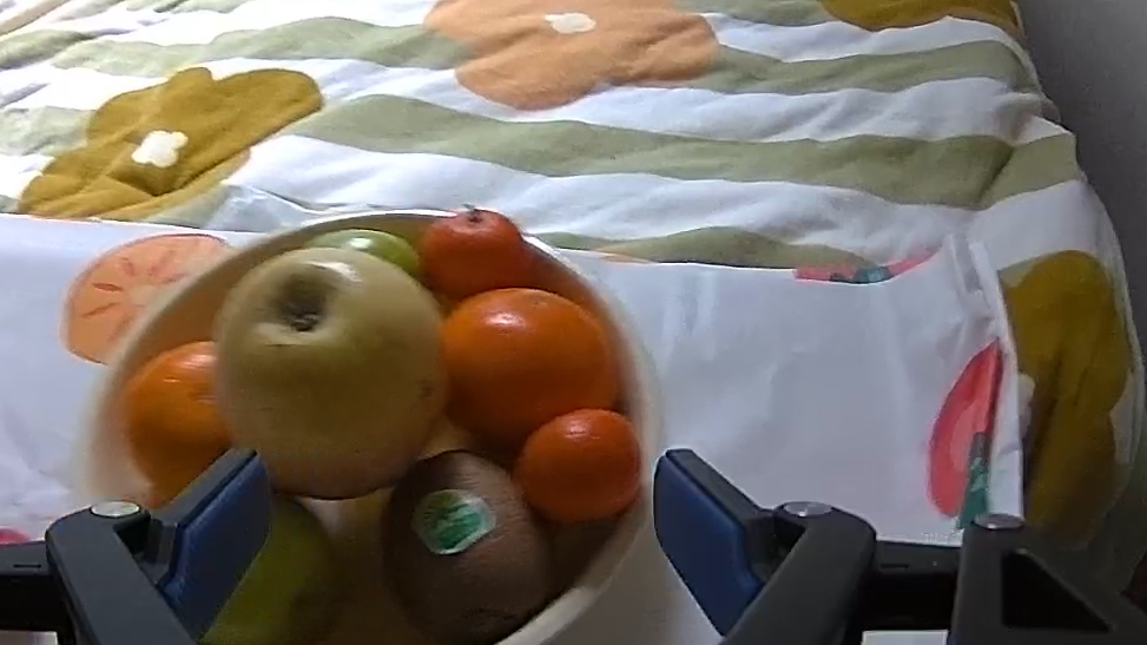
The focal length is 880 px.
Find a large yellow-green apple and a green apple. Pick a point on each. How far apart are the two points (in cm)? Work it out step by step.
Large yellow-green apple: pixel (334, 387), depth ≈ 23.1 cm
Green apple: pixel (281, 605), depth ≈ 22.9 cm
Difference in the image plane ≈ 6.5 cm
Depth difference = 23.1 − 22.9 = 0.2 cm
Distance = √(difference in the image plane² + depth difference²) = √(6.5² + 0.2²) = 6.5 cm
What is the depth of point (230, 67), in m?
0.868
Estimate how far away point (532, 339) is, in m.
0.280
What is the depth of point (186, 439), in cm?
27.3
